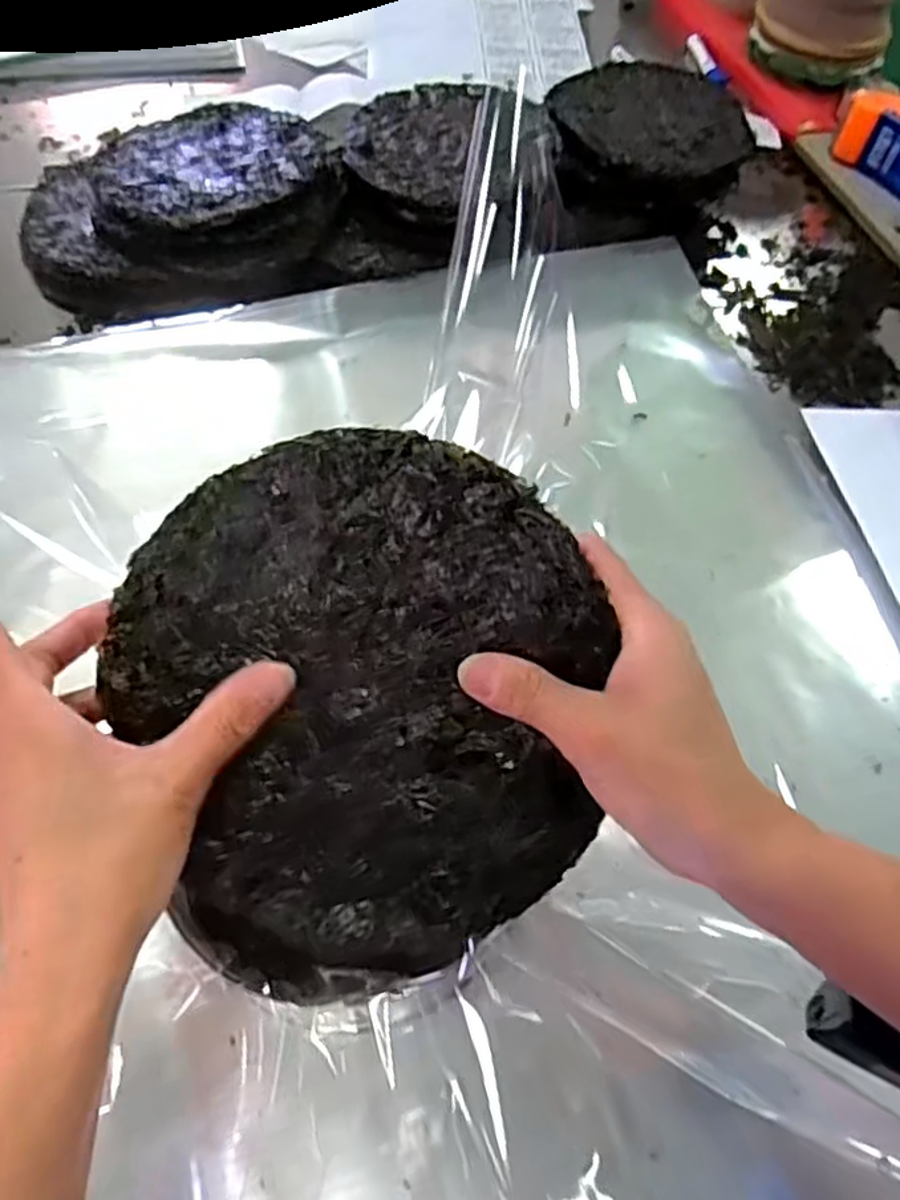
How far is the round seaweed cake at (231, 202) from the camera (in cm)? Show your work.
Edges: (89, 190), (343, 190)
True span: about 22.4 cm
Span in pixels = 343 - 89 = 254 px
Focal length: about 800 px
Depth = focal length * true span / span in pixels = 800 * 22.4 / 254 = 70.6 cm
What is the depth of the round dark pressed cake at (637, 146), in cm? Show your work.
Edges: (557, 146), (755, 146)
True span: about 19.8 cm
Span in pixels = 755 - 557 = 198 px
Depth = focal length * true span / span in pixels = 800 * 19.8 / 198 = 80.0 cm
